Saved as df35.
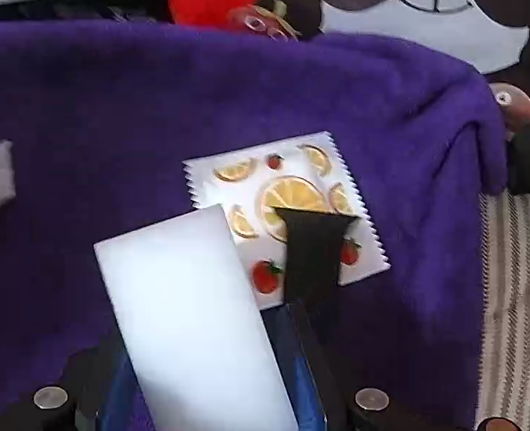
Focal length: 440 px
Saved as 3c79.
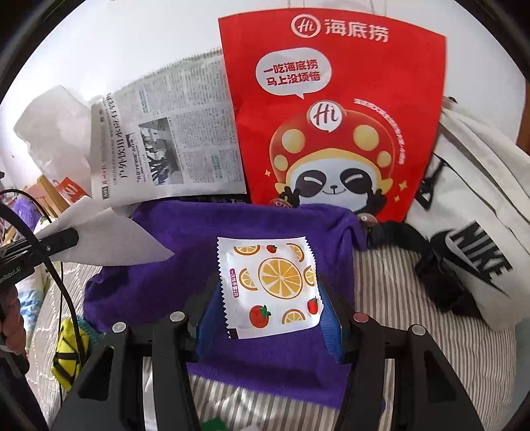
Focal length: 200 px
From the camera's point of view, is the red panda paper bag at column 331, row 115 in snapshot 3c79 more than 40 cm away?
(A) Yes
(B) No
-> (B) No
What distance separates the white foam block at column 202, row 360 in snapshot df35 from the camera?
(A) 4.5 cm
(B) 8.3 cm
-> (B) 8.3 cm
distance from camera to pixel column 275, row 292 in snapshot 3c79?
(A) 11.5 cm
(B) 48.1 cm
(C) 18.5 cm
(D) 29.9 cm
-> (A) 11.5 cm
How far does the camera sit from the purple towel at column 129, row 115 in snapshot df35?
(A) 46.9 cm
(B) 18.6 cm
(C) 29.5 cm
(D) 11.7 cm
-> (B) 18.6 cm
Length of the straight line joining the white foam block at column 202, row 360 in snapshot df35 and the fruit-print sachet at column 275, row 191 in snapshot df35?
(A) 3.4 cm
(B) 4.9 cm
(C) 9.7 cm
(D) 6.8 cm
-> (C) 9.7 cm
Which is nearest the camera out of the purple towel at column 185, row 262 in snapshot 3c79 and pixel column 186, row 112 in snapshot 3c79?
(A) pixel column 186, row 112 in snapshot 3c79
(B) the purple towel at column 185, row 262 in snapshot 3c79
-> (A) pixel column 186, row 112 in snapshot 3c79
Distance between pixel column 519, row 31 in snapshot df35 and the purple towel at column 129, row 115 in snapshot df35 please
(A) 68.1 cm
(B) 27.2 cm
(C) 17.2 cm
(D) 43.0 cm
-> (C) 17.2 cm
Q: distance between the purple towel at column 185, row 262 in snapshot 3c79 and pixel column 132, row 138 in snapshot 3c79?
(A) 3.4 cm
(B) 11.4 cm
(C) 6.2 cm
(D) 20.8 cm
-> (D) 20.8 cm
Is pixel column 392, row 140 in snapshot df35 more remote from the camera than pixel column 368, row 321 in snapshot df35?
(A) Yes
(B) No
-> (A) Yes
